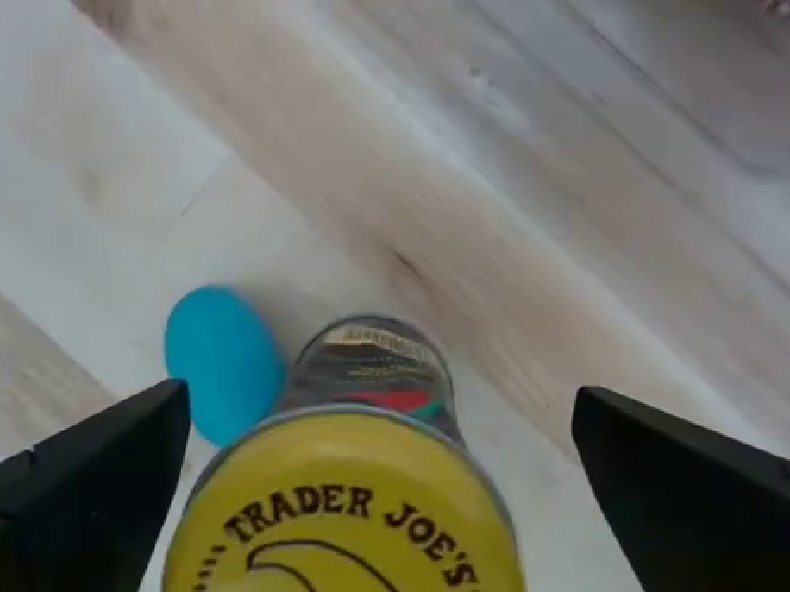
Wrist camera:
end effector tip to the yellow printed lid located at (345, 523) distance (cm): 5
